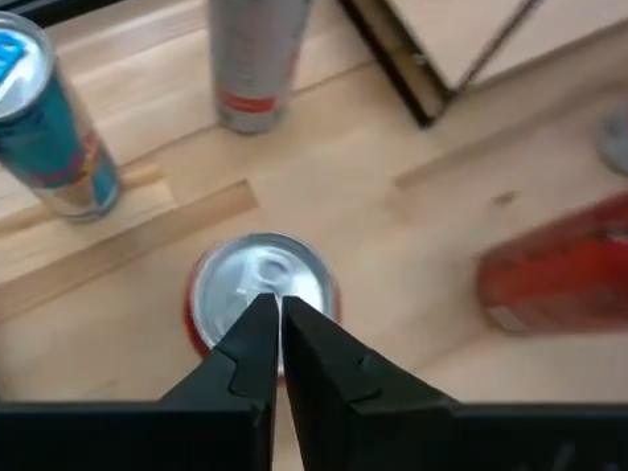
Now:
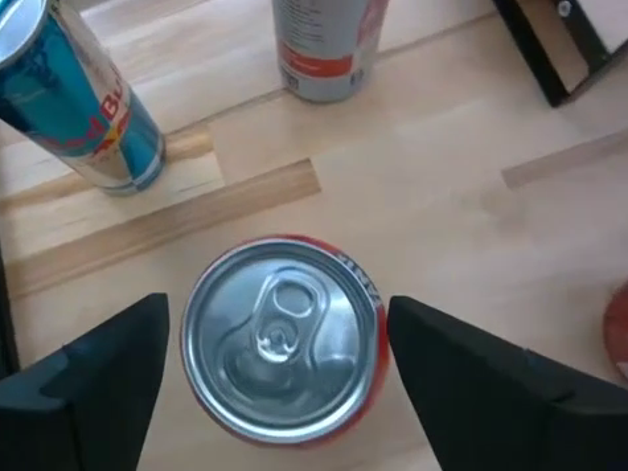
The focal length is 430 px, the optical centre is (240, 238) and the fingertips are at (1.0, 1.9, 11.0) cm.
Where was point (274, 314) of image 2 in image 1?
[259, 284]
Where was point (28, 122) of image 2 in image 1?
[23, 160]
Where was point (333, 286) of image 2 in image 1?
[297, 260]
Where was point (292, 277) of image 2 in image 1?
[268, 257]
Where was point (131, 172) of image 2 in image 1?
[97, 200]
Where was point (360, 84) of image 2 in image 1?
[280, 117]
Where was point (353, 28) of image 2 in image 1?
[277, 74]
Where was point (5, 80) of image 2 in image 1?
[14, 125]
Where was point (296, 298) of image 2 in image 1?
[273, 271]
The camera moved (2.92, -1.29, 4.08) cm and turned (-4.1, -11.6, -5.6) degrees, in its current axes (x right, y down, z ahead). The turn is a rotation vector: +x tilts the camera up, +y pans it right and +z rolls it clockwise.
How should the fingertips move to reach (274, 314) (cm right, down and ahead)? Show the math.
Match in image 1: (259, 284)
Lens distortion: small
Without the rotation = (259, 284) rotated by (4.1, 11.6, 5.6) degrees = (345, 260)
Parallax in x = 345 − 274 = 71 px
Pixels from centre = 345 − 240 = 105 px
Depth = (focal length × move right − pixels from centre × move ahead) ÷ parallax = (430 × 2.92 − 105 × 4.08) ÷ 71 = (1255.6 − 428.4) ÷ 71 = 827.2 ÷ 71 = 11.7 cm
Right of the camera = (x − centre x) × depth ÷ focal length = (274 − 240) × 11.7 ÷ 430 = 0.9 cm
Down from the camera = (y − centre y) × depth ÷ focal length = (314 − 238) × 11.7 ÷ 430 = 2.1 cm
Offset = (right, down, depth) − fingertips = (0.9, 2.1, 11.7) − (1.0, 1.9, 11.0) = (-0.1, 0.2, 0.7) cm
Would the fingertips close on that exact spot? maybe
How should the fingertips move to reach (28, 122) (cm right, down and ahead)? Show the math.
Match in image 1: (23, 160)
Lens distortion: small
Without the rotation = (23, 160) rotated by (4.1, 11.6, 5.6) degrees = (130, 119)
Parallax in x = 130 − 28 = 102 px
Pixels from centre = 130 − 240 = -110 px
Depth = (focal length × move right − pixels from centre × move ahead) ÷ parallax = (430 × 2.92 − (-110) × 4.08) ÷ 102 = (1255.6 − (-448.8)) ÷ 102 = 1704.4 ÷ 102 = 16.7 cm
Right of the camera = (x − centre x) × depth ÷ focal length = (28 − 240) × 16.7 ÷ 430 = -8.2 cm
Down from the camera = (y − centre y) × depth ÷ focal length = (122 − 238) × 16.7 ÷ 430 = -4.5 cm
Offset = (right, down, depth) − fingertips = (-8.2, -4.5, 16.7) − (1.0, 1.9, 11.0) = (-9.2, -6.4, 5.7) cm
Would the fingertips close on that exact spot? no
